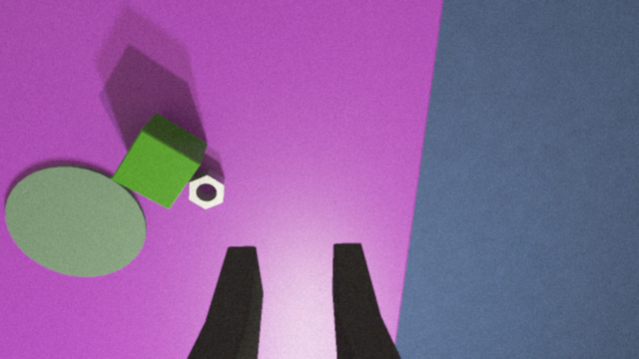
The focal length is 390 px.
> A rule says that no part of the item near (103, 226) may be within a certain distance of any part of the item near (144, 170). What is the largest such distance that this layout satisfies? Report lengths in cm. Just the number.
2.3
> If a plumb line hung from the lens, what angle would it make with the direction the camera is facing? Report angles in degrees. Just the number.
26
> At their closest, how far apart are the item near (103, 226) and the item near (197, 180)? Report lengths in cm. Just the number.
4.3
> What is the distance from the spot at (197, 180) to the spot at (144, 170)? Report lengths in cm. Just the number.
4.7
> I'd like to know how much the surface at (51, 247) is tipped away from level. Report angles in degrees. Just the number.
0
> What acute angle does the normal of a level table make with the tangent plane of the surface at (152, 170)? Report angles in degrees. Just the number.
90
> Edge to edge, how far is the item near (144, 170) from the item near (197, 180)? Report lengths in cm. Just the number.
0.4
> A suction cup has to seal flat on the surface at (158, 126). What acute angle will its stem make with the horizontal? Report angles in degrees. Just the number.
0
